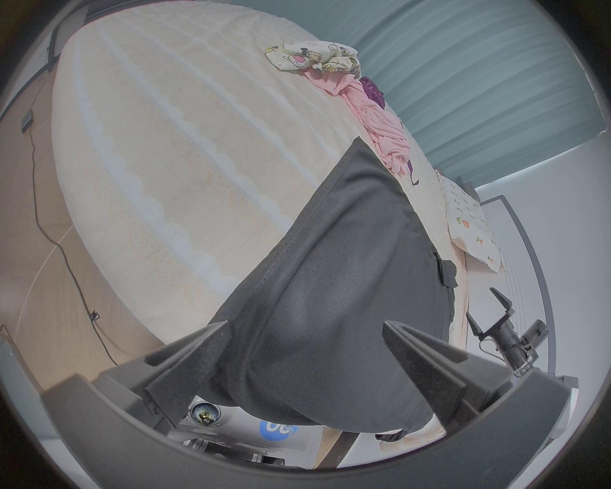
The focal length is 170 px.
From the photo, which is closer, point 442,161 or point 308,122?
point 308,122

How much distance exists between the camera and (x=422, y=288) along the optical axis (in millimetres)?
288

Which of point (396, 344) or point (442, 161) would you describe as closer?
point (396, 344)

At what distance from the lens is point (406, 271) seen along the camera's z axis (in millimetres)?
263

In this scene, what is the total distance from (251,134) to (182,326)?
7.75 inches

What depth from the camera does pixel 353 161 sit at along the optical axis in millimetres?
246

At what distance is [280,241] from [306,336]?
0.285 feet

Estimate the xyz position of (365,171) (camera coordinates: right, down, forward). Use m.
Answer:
(0.102, -0.124, 0.257)

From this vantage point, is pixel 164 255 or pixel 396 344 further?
pixel 164 255

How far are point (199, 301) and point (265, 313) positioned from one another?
0.161ft

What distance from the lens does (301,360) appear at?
0.409ft

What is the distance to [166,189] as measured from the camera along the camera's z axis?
10.2 centimetres

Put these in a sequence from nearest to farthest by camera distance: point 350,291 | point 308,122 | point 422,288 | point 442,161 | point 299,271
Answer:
1. point 299,271
2. point 350,291
3. point 308,122
4. point 422,288
5. point 442,161

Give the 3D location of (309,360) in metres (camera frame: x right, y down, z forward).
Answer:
(0.004, 0.103, 0.128)

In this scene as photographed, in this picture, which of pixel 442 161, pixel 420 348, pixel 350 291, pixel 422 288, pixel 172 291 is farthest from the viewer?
pixel 442 161

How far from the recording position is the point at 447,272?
0.411m

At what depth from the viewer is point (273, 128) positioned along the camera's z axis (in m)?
0.182

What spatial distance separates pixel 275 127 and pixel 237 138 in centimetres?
6.0

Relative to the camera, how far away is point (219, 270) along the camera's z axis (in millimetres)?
113

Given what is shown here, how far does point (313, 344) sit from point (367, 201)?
0.209 meters

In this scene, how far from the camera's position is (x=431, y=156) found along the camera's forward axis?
1166 millimetres

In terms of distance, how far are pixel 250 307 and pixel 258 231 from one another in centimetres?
6.3

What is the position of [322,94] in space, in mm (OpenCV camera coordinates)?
(40, -339, 291)
